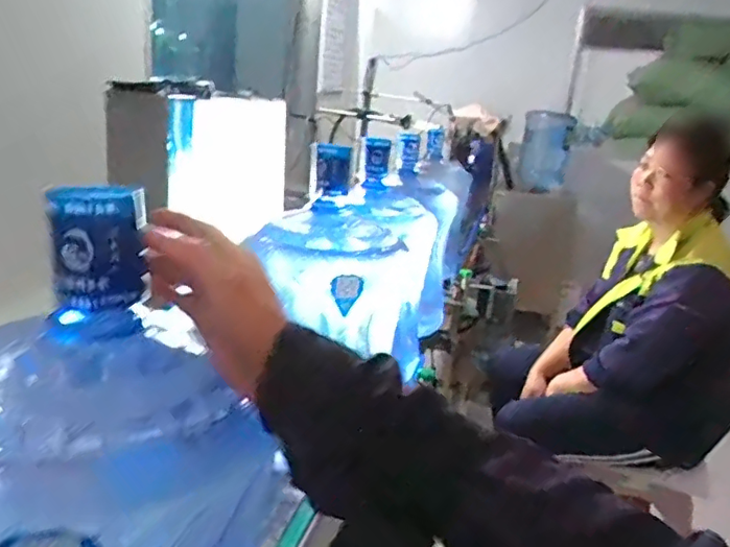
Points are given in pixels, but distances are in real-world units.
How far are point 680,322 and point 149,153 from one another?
118.2 cm

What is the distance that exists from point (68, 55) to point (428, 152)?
4.084 feet

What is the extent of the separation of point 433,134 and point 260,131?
27.66 inches

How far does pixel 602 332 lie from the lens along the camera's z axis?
5.073 ft

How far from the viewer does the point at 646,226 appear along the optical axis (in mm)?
1562

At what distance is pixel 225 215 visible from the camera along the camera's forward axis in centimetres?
197.6

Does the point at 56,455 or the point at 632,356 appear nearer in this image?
the point at 56,455

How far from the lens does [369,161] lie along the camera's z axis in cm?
122.8

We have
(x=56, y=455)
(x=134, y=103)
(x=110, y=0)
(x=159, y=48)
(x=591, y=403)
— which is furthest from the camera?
(x=159, y=48)

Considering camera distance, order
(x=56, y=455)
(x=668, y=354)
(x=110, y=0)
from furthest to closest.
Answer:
(x=110, y=0) > (x=668, y=354) > (x=56, y=455)

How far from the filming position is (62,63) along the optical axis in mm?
2015

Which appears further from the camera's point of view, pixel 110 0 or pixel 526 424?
pixel 110 0

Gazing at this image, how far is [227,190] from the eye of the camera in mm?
1943

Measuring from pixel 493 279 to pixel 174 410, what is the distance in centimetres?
170.3

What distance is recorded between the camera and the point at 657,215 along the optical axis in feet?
4.932

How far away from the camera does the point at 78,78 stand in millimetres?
2032

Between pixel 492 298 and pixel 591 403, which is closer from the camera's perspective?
pixel 591 403

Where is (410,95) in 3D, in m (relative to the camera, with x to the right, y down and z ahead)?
(0.212, -0.823, 2.819)

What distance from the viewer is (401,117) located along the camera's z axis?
113.10 inches

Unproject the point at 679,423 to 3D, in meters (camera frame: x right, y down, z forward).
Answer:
(0.803, 0.383, 1.559)

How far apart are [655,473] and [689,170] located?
0.865 metres

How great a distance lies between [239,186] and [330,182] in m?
1.069

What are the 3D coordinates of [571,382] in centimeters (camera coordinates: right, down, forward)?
(51.8, 27.3, 152.9)
